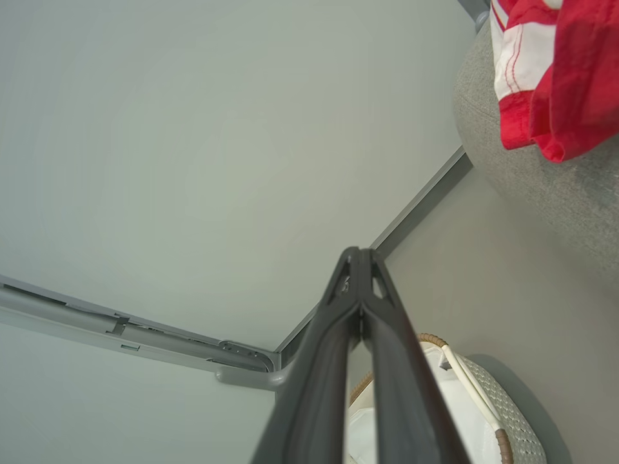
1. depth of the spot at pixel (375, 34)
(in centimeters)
around 51.7 cm
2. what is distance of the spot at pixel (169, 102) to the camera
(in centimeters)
around 55.7 cm
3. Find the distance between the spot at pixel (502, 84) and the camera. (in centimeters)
around 18.6 cm
